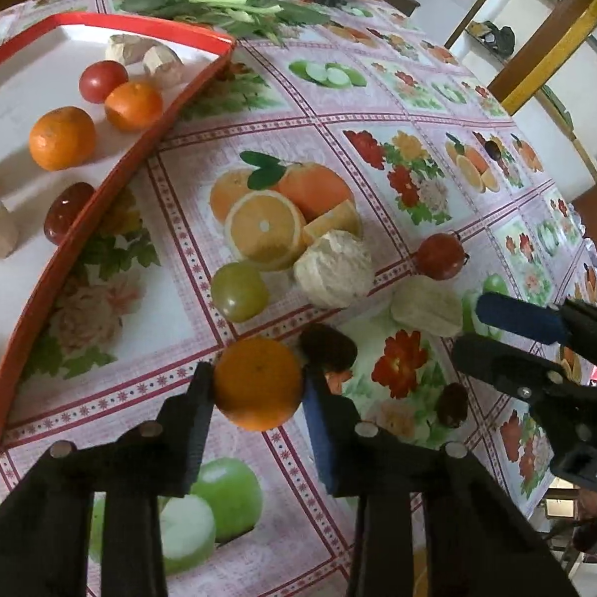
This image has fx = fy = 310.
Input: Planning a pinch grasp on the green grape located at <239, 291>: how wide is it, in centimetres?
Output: Close to 2.3 cm.
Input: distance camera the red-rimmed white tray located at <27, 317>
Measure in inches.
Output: Estimated at 3.3 in.
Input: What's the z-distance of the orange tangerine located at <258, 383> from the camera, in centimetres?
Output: Looks like 10.2 cm.
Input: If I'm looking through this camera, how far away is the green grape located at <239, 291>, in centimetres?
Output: 12.3 cm.
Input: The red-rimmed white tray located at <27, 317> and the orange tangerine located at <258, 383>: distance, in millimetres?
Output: I get 85 mm.
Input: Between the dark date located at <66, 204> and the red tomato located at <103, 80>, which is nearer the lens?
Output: Looks like the dark date.
